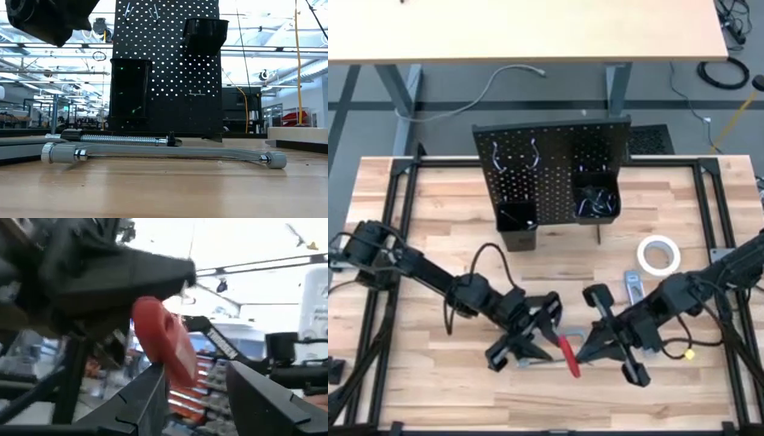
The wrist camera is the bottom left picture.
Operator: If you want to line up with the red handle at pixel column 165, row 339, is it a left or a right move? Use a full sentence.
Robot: In this image, the red handle at pixel column 165, row 339 sits on the gripper's left.
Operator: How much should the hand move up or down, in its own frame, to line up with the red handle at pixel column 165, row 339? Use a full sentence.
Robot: In the wrist camera image, the vertical offset of the red handle at pixel column 165, row 339 from the gripper's pointing line is 0.016m up.
